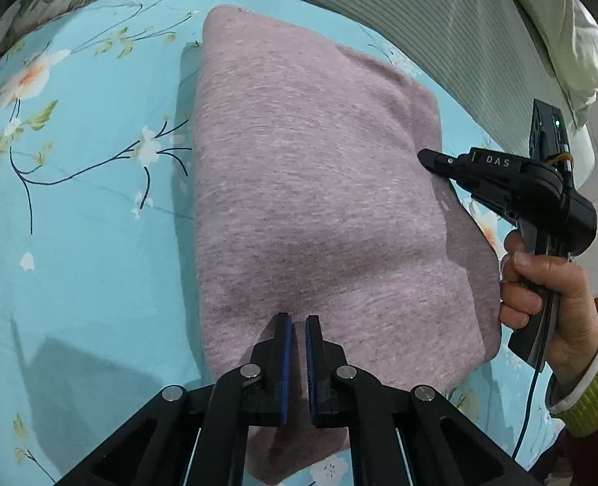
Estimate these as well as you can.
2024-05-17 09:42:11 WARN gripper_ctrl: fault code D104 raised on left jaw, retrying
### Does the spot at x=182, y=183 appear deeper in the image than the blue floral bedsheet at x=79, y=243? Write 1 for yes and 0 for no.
1

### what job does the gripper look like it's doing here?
It seems to be handling or folding a piece of fabric laid out on a bed, together with a second hand-held gripper.

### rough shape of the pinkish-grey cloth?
roughly rectangular, narrowing at the bottom

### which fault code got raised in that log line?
D104

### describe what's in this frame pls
A pinkish-grey cloth lies on a light blue floral sheet, with black gripper jaws at the bottom and a hand holding another black gripper device on the right.

